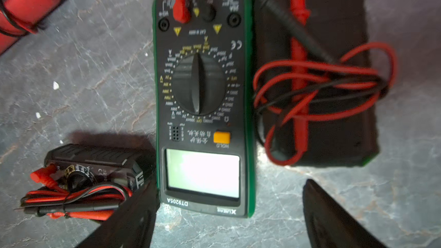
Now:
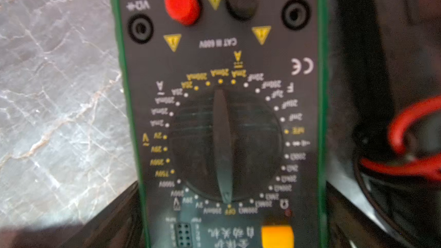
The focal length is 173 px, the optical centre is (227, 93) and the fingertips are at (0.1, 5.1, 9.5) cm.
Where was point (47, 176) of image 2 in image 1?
[102, 101]
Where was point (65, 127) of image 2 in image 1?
[114, 73]
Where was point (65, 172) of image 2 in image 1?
[111, 100]
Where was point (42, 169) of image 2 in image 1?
[100, 96]
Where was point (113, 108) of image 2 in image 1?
[140, 64]
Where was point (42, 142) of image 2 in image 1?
[102, 81]
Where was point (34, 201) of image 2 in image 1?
[93, 115]
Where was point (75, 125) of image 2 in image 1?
[119, 72]
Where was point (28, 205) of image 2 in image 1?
[90, 118]
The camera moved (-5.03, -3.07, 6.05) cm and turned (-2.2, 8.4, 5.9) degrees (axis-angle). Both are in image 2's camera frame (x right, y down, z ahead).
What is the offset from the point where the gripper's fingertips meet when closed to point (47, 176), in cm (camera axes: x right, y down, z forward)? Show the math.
In image 1: (102, 101)
Lens distortion: small
Without the rotation = (102, 101) rotated by (2.2, -8.4, -5.9) degrees = (60, 111)
Disparity in y = 111 - 176 = -65 px
Pixels from centre = 111 - 93 = 18 px
Depth = (focal length * move down - pixels from centre * move ahead) / disparity = (173 * (-3.07) - 18 * 6.05) / (-65) = (-531.11 - 108.9) / (-65) = -640.01 / (-65) = 9.8 cm
Right of the camera: about -10.2 cm
Down from the camera: about 4.5 cm
Offset = (right, down, depth) - fingertips = (-10.2, 4.5, 9.8) - (0.1, 5.1, 9.5) = (-10.3, -0.6, 0.3) cm
Is that point where the fingertips would close? no
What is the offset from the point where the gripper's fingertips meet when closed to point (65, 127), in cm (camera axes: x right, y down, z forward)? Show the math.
In image 1: (114, 73)
Lens distortion: small, but non-square pixels can throw off triangulation
Depth: about 10.0 cm
Right of the camera = (x - centre x) * depth / focal length = (65 - 227) * 10.0 / 173 = -9.4 cm
Down from the camera = (y - centre y) * depth / focal length = (127 - 93) * 10.0 / 173 = 2.0 cm
Offset = (right, down, depth) - fingertips = (-9.4, 2.0, 10.0) - (0.1, 5.1, 9.5) = (-9.5, -3.1, 0.5) cm
Is that point where the fingertips would close? no
